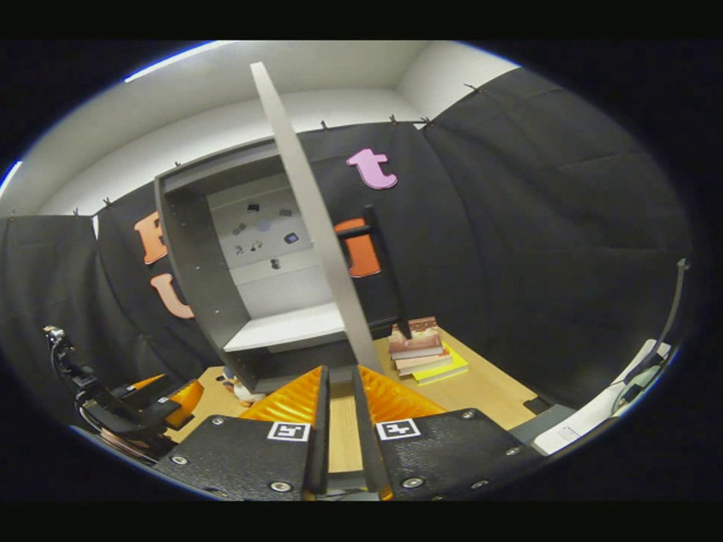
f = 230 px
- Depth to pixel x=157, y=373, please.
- Approximately 24.9 inches.
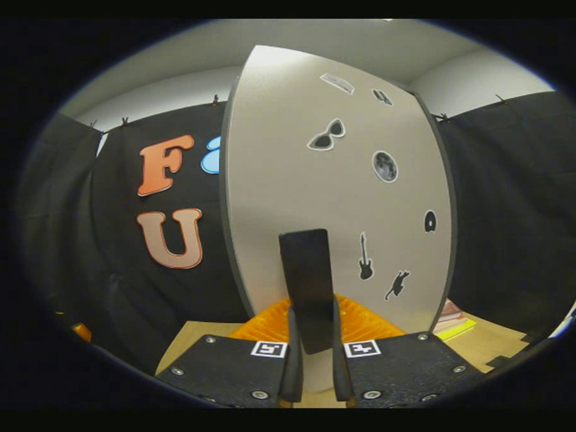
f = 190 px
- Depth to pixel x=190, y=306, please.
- Approximately 21.2 inches.
